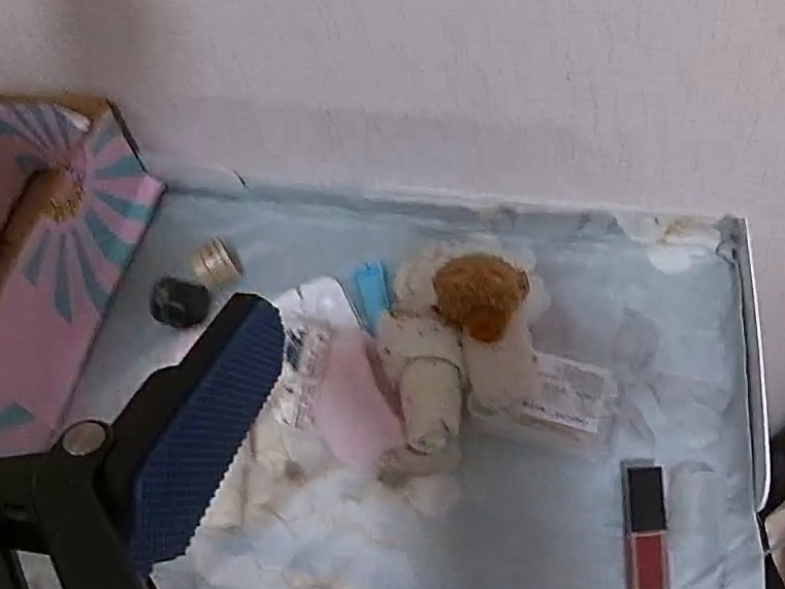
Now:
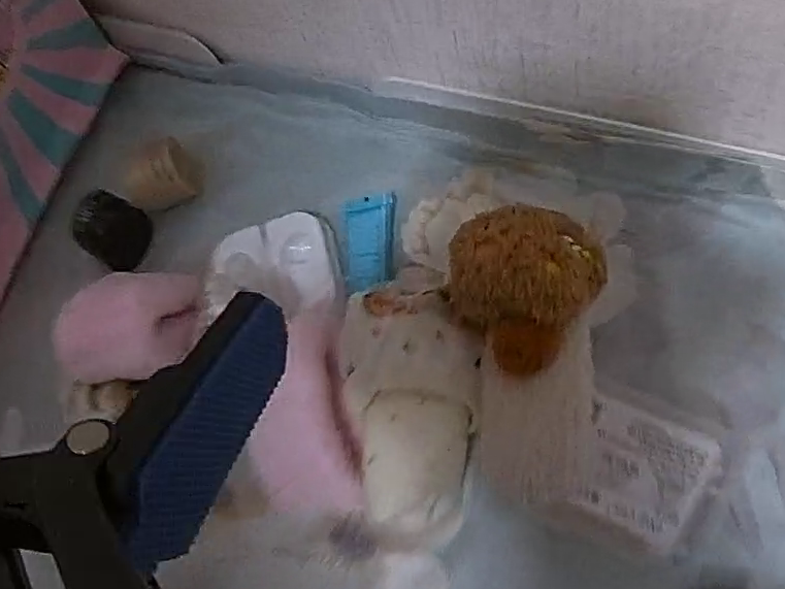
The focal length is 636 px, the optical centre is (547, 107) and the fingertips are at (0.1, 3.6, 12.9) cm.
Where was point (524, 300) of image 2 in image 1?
[485, 297]
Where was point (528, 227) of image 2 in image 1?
[480, 262]
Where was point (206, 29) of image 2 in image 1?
[230, 160]
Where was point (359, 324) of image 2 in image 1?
[388, 323]
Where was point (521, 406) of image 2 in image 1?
[492, 358]
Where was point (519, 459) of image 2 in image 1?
[495, 389]
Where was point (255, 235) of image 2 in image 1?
[294, 295]
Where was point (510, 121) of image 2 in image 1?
[455, 206]
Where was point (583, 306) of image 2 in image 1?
[520, 302]
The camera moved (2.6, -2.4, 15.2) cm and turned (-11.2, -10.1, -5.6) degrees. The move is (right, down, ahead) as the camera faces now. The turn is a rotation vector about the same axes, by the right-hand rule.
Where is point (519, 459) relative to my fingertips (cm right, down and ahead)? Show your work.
In image 1: (495, 389)
Lens distortion: large, but it mostly cancels out here
With the camera's turn undone = (495, 389) rotated by (11.2, 10.1, 5.6) degrees = (588, 249)
Shift in y = 249 - 459 = -210 px
Pixels from centre = 249 - 107 = 142 px
Depth = (focal length · move down - pixels from centre · move ahead) / shift = (636 · (-2.4) - 142 · 15.2) / (-210) = (-1526.4 - 2158.4) / (-210) = -3684.8 / (-210) = 17.5 cm
Right of the camera ≈ -0.9 cm
Down from the camera ≈ 10.8 cm
Offset = (right, down, depth) - fingertips = (-0.9, 10.8, 17.5) - (0.1, 3.6, 12.9) = (-1.0, 7.2, 4.6) cm
Between the fingers? no
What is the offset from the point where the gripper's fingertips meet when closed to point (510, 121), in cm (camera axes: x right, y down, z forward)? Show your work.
In image 1: (455, 206)
Lens distortion: small
With the camera's turn undone = (455, 206) rotated by (11.2, 10.1, 5.6) degrees = (565, 77)
Shift in x = 565 - 510 = 55 px
Pixels from centre = 565 - 547 = 18 px
Depth = (focal length · move right - pixels from centre · move ahead) / shift = (636 · 2.6 - 18 · 15.2) / 55 = (1653.6 - 273.6) / 55 = 1380 / 55 = 25.1 cm
Right of the camera = (x - centre x) · depth / focal length = (510 - 547) · 25.1 / 636 = -1.5 cm
Down from the camera = (y - centre y) · depth / focal length = (121 - 107) · 25.1 / 636 = 0.6 cm
Offset = (right, down, depth) - fingertips = (-1.5, 0.6, 25.1) - (0.1, 3.6, 12.9) = (-1.6, -3.0, 12.2) cm
Between the fingers? no
